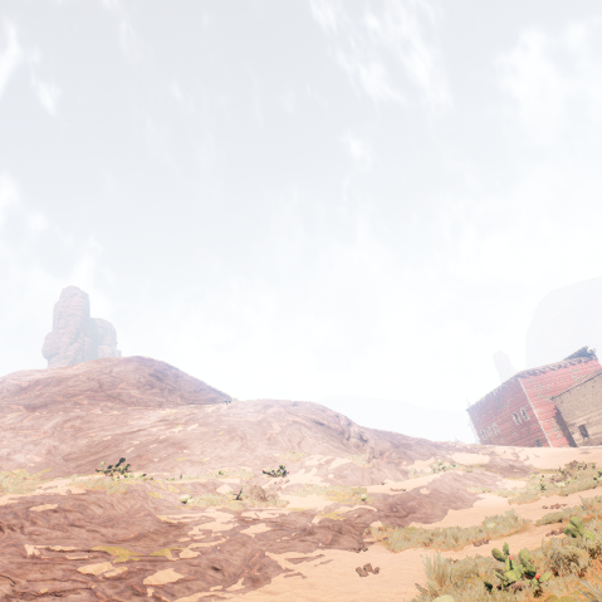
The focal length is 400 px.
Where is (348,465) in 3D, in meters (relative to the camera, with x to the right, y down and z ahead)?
(2.12, 7.22, 16.78)

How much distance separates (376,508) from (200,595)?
6.31 metres

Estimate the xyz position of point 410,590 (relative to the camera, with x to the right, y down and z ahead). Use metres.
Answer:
(1.59, 4.22, 5.41)

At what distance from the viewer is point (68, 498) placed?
9.36 m

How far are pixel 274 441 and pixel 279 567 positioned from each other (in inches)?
501

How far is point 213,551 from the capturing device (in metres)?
8.09

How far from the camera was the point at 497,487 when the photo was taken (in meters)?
15.8

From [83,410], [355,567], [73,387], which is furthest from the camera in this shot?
[73,387]

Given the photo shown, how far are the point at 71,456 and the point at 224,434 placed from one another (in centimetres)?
700

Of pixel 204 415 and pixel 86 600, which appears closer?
pixel 86 600

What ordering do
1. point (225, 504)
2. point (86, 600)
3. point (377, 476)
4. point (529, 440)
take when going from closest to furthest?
point (86, 600) → point (225, 504) → point (377, 476) → point (529, 440)

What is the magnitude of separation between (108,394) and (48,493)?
23.8m

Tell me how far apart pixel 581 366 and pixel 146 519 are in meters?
56.1

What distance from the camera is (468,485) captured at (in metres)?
15.1

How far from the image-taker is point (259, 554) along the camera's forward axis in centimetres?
808

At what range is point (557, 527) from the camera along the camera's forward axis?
6.93 m

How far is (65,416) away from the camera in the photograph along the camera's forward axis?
24.5 m

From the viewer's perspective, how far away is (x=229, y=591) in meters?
6.71

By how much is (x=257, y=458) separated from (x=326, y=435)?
704 centimetres

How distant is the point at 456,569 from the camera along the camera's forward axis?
5.50 m

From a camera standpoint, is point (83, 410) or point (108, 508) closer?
point (108, 508)

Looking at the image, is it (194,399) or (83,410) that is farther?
(194,399)

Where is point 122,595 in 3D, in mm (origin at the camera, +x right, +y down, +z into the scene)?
(-2760, 4637, 6239)
